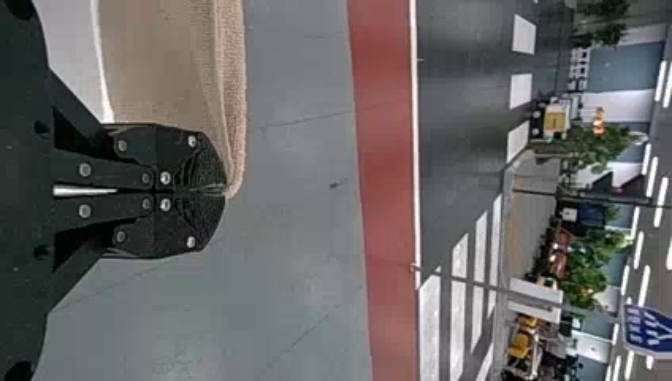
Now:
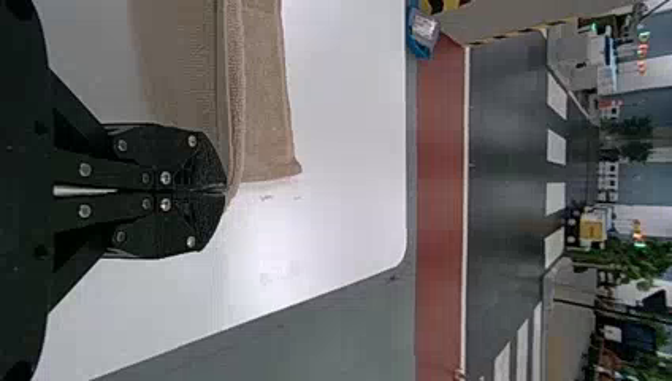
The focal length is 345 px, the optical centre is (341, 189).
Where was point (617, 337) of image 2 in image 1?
[573, 217]
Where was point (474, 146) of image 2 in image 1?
[426, 40]
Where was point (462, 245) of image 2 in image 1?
[412, 146]
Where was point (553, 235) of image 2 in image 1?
[517, 129]
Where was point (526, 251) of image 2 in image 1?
[487, 147]
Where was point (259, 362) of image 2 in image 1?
[183, 282]
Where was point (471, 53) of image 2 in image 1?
out of view
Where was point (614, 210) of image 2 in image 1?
[581, 99]
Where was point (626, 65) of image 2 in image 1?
out of view
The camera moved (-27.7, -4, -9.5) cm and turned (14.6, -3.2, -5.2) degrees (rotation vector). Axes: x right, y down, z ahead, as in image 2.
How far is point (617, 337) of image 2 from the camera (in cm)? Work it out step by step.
Match in image 1: (573, 217)
Lens distortion: small
With the camera's turn undone = (573, 217) rotated by (-14.6, 3.2, 5.2) degrees = (611, 337)
Parallax in x = 611 - 617 = -6 px, too small to triangulate
Depth ≈ 1101.9 cm
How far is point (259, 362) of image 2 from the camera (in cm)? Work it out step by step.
Match in image 1: (183, 282)
Lens distortion: small
With the camera's turn undone = (183, 282) rotated by (-14.6, 3.2, 5.2) degrees = (179, 366)
Parallax in x = 179 - 259 = -80 px
Pixels from centre = 179 - 341 = -162 px
Depth = (focal length × move right - pixels from centre × move ahead) / parallax = (345 × (-27.7) - (-162) × (-9.5)) / (-80) = (-9556.5 - 1539) / (-80) = -11095.5 / (-80) = 138.7 cm
